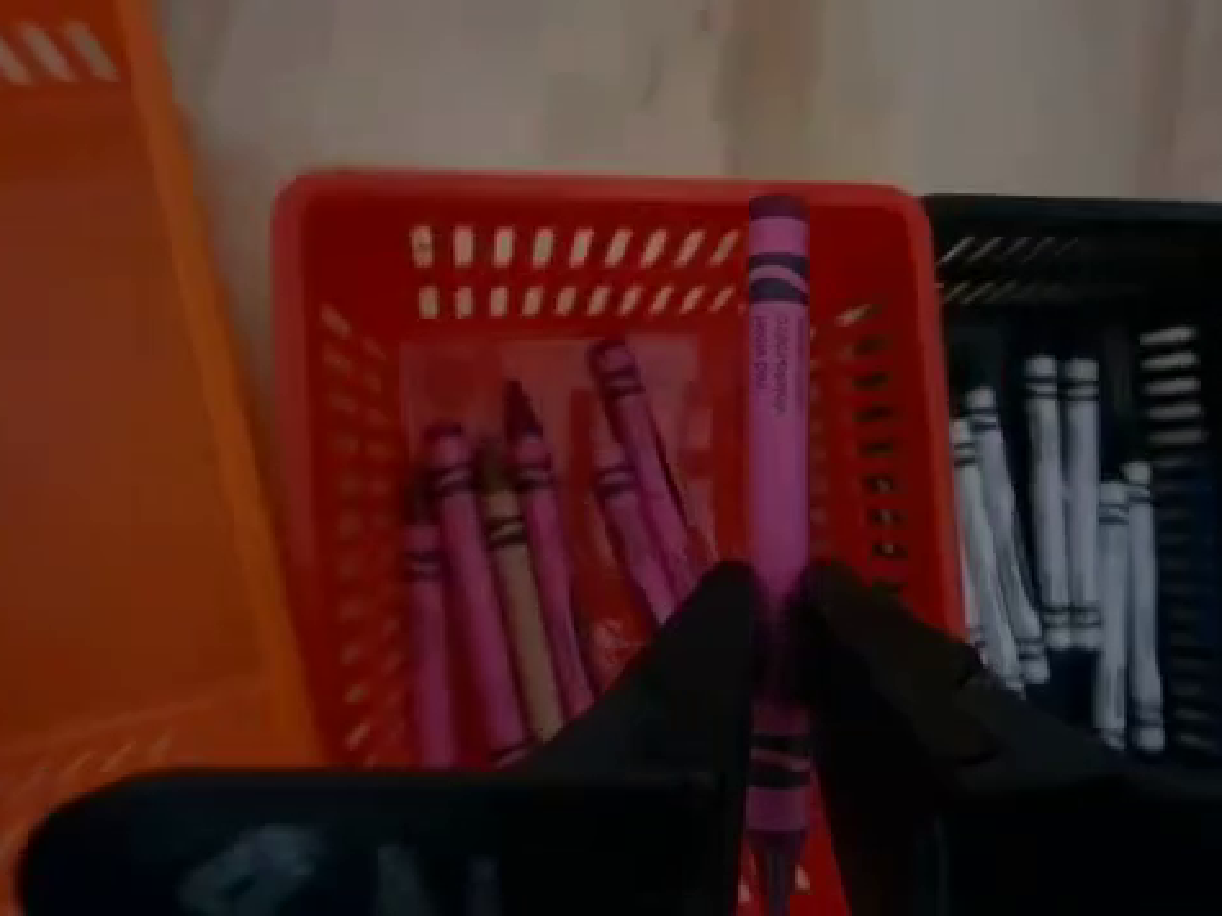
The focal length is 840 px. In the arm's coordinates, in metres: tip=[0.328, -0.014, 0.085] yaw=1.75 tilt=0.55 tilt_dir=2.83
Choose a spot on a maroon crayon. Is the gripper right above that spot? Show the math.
Maroon crayon: at (775, 376)
Spot straight below the gripper: (657, 591)
Offset right in the picture ≈ -0.005 m (measured parallel to the ground, though from here the point appears right of the landing spot)
Offset up in the picture ≈ 0.028 m
Picture right, in the arm's axes = (cos(yaw), sin(yaw)) = (cos(1.75), sin(1.75)) = (-0.178, 0.984)
Picture up, in the arm's axes = (-sin(yaw), cos(yaw)) = (-0.984, -0.178)
Move = offset right * picture right + offset up * picture up = -0.005 * (-0.178, 0.984) + 0.028 * (-0.984, -0.178) = (-0.027, -0.010) m
Target = tip + move = (0.328, -0.014) + (-0.027, -0.010) = (0.301, -0.024) m
Length of the move = sqrt((-0.027)^2 + (-0.010)^2) = 0.029 m
Lined up (within 0.02 m)? 0.029 >= 0.02, so no
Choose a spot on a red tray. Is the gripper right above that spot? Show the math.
Red tray: at (348, 274)
Spot straight below the gripper: (657, 591)
Offset right in the picture ≈ -0.063 m
Offset up in the picture ≈ 0.056 m
Picture right, in the arm's axes = (cos(yaw), sin(yaw)) = (cos(1.75), sin(1.75)) = (-0.178, 0.984)
Picture up, in the arm's axes = (-sin(yaw), cos(yaw)) = (-0.984, -0.178)
Move = offset right * picture right + offset up * picture up = -0.063 * (-0.178, 0.984) + 0.056 * (-0.984, -0.178) = (-0.044, -0.072) m
Target = tip + move = (0.328, -0.014) + (-0.044, -0.072) = (0.284, -0.086) m
Length of the move = sqrt((-0.044)^2 + (-0.072)^2) = 0.084 m
Lined up (within 0.02 m)? 0.084 >= 0.02, so no
